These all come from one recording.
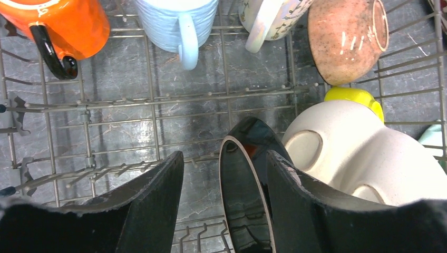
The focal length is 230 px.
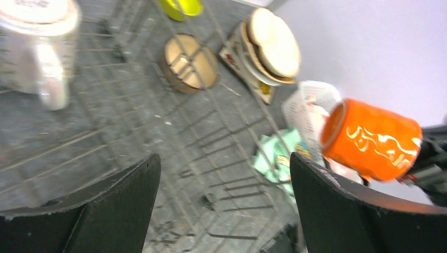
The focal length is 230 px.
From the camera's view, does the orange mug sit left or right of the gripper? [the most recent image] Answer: right
